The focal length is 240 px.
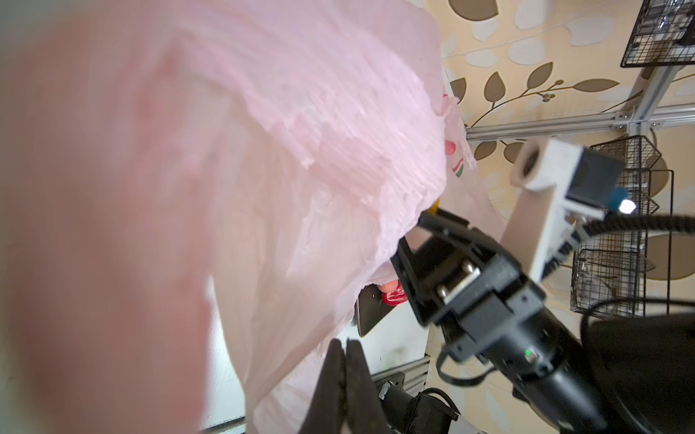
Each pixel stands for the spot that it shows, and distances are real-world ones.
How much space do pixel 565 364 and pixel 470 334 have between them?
7.4cm

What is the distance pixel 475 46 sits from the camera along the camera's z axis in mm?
582

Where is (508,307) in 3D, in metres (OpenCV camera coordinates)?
(0.086, 0.045, 0.129)

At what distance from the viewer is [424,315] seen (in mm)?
145

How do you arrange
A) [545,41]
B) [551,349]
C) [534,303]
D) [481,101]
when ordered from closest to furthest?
[534,303] < [551,349] < [545,41] < [481,101]

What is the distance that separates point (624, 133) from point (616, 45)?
0.25 m

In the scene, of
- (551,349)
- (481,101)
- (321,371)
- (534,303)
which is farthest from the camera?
(481,101)

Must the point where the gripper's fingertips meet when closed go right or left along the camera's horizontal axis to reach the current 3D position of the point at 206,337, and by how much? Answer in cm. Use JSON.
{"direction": "left", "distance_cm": 13.0}

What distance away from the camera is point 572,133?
2.307 ft

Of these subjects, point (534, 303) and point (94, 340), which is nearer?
point (534, 303)

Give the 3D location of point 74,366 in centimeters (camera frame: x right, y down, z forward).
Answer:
(-18.4, 9.5, 16.2)

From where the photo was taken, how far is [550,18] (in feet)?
1.60

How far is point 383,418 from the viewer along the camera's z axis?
6.1 cm

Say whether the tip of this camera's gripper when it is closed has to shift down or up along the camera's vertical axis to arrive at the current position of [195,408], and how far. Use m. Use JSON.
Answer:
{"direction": "down", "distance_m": 0.116}

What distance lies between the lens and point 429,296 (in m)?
0.14

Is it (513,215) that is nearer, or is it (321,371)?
(321,371)

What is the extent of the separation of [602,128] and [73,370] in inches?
41.73

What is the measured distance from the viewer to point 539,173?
0.489 feet

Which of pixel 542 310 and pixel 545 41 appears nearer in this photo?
pixel 542 310

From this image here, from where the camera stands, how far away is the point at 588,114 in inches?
26.29

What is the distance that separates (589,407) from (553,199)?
12.3cm

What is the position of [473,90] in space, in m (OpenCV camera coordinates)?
(0.370, -0.345, 0.705)

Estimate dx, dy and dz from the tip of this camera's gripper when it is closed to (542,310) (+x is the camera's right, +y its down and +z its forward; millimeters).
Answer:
(128, 6, 63)

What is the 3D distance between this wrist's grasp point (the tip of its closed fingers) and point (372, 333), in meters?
0.41

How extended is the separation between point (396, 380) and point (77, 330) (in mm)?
568

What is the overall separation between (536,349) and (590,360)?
0.04 meters

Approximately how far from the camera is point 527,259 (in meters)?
0.15
